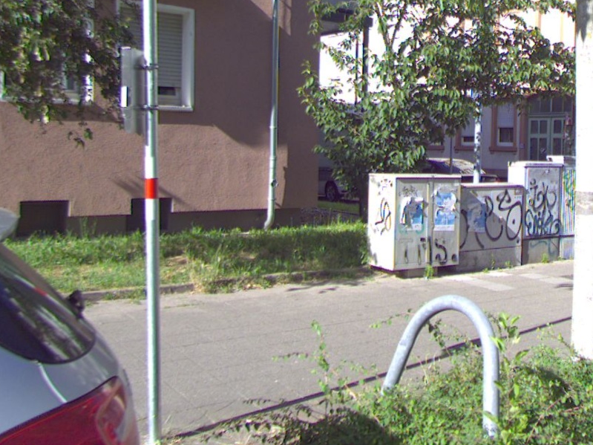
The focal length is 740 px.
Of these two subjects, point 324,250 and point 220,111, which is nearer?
point 324,250

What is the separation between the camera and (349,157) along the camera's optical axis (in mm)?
9985

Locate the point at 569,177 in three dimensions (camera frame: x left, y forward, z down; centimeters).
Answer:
(-370, 959, -58)

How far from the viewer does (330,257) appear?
8964 millimetres

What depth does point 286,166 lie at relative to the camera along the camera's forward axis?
458 inches

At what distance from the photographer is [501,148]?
1123 inches

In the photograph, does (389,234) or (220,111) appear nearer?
(389,234)

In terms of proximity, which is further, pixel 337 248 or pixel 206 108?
pixel 206 108

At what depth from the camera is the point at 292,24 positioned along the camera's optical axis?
11.4 m

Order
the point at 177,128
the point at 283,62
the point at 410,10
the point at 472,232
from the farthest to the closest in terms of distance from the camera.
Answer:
the point at 283,62 → the point at 177,128 → the point at 410,10 → the point at 472,232

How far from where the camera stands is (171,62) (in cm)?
1096

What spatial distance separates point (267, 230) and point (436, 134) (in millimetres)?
2786

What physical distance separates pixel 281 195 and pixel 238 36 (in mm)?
2399

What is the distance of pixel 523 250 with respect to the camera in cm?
923

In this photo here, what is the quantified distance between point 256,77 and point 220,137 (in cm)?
105

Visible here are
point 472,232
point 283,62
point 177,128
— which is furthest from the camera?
point 283,62

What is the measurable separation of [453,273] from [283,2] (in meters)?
5.22

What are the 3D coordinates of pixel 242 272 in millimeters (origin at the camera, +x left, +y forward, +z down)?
(536, 7882, 486)

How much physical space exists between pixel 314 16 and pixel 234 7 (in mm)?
1327

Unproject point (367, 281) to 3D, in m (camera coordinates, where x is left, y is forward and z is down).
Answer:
(-0.76, 7.88, 0.61)

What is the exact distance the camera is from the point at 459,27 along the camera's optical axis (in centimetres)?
953

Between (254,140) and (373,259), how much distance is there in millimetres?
3628

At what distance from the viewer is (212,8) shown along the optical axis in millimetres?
10825
